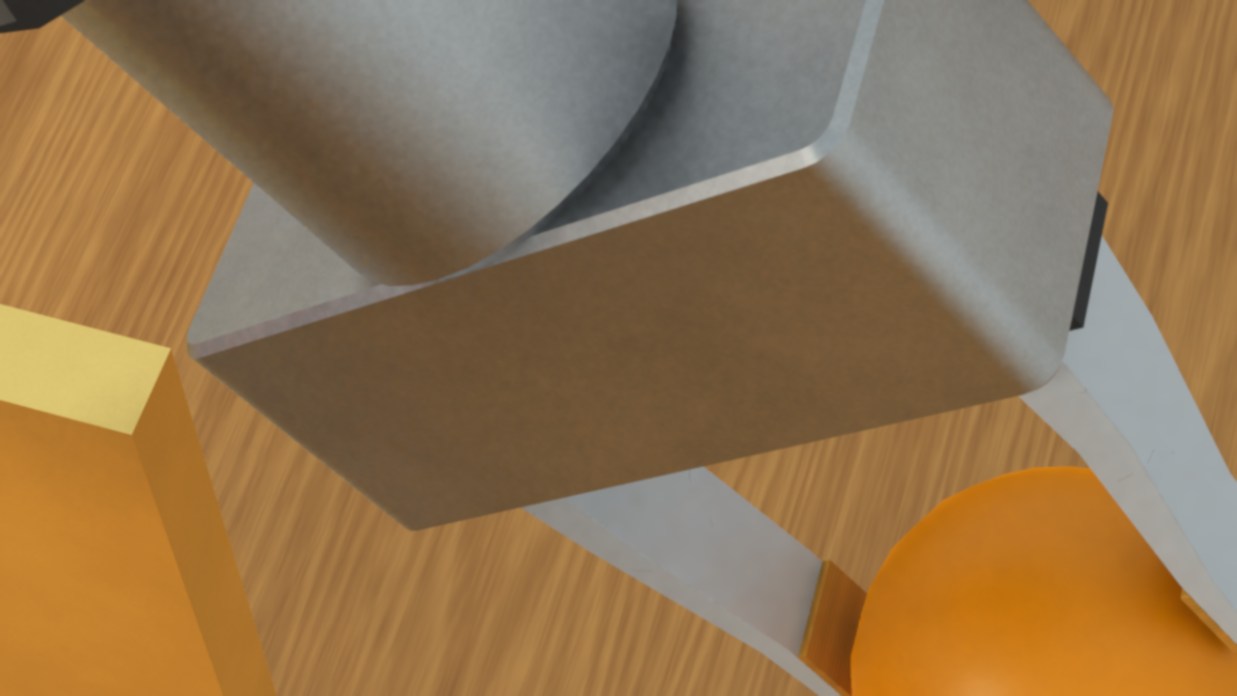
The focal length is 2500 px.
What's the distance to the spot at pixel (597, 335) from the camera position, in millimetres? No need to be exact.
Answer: Around 361 mm.
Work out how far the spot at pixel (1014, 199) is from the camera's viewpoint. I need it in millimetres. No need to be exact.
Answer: Roughly 343 mm from the viewpoint.
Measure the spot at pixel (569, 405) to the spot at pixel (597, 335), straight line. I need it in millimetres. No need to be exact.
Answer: 21 mm or so.
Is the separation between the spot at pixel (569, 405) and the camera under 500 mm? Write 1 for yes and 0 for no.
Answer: 1
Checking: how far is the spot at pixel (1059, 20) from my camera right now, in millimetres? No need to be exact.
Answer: I'd estimate 1816 mm.
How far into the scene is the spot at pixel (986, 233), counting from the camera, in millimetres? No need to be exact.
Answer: Looks like 336 mm.
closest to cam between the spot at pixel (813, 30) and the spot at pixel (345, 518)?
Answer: It's the spot at pixel (813, 30).
